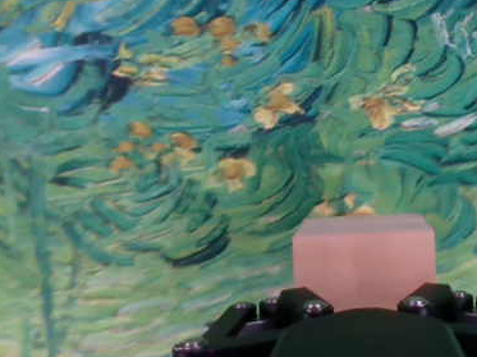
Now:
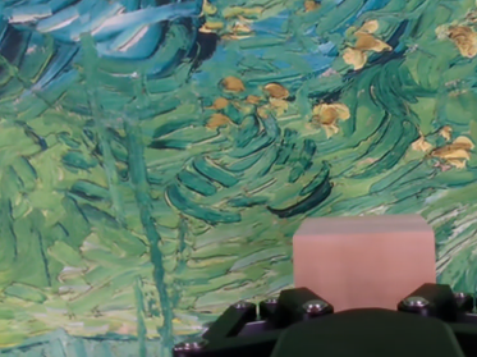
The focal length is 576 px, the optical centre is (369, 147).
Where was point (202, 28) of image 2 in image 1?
[116, 71]
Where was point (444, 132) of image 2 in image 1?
[348, 199]
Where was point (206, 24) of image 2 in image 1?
[120, 68]
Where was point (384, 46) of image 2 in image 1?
[296, 109]
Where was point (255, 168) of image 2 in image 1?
[153, 214]
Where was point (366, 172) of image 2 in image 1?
[266, 230]
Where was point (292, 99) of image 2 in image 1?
[198, 150]
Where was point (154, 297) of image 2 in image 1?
[40, 330]
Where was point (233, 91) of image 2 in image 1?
[139, 136]
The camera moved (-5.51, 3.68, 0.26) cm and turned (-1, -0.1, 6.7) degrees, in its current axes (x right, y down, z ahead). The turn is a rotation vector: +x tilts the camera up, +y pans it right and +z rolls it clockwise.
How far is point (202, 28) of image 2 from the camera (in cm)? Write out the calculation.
Same point in image 1: (116, 71)
Lens distortion: small
Without the rotation = (116, 71) rotated by (1, 0.1, -6.7) degrees = (109, 91)
Shift in x = 109 - 202 = -93 px
Pixels from centre = 109 - 369 = -260 px
Depth = (focal length * move right - pixels from centre * move ahead) / shift = (576 * (-5.51) - (-260) * 0.26) / (-93) = (-3173.76 - (-67.6)) / (-93) = -3106.16 / (-93) = 33.4 cm
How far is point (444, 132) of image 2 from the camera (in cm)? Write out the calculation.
Same point in image 1: (348, 199)
Lens distortion: small
Without the rotation = (348, 199) rotated by (1, 0.1, -6.7) degrees = (355, 191)
Shift in x = 355 - 444 = -89 px
Pixels from centre = 355 - 369 = -14 px
Depth = (focal length * move right - pixels from centre * move ahead) / shift = (576 * (-5.51) - (-14) * 0.26) / (-89) = (-3173.76 - (-3.64)) / (-89) = -3170.12 / (-89) = 35.6 cm
